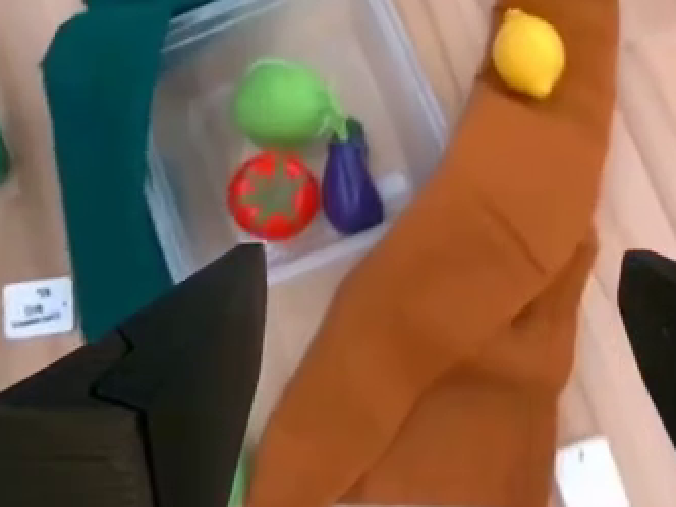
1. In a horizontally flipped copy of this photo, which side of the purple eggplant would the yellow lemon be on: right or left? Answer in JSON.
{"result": "left"}
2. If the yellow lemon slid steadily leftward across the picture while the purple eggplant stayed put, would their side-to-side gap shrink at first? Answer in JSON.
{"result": "yes"}
